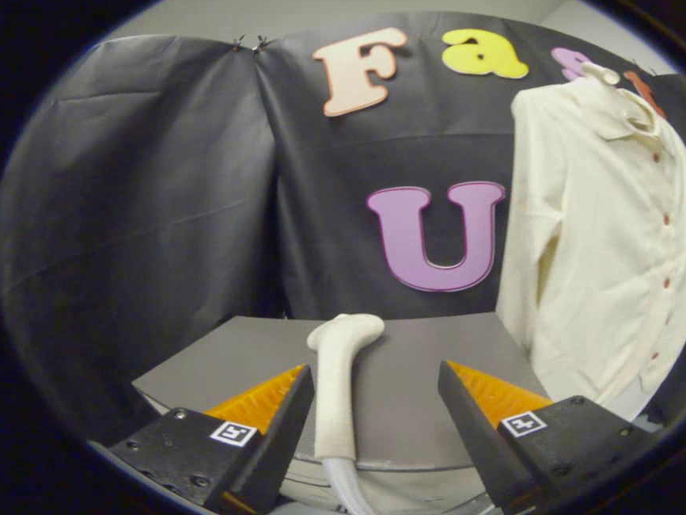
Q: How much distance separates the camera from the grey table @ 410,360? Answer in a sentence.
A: The depth is 305 mm.
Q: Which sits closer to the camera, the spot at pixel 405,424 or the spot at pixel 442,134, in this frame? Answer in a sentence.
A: The closer one is the spot at pixel 405,424.
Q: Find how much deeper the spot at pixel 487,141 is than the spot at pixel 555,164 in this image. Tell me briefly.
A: by 277 mm
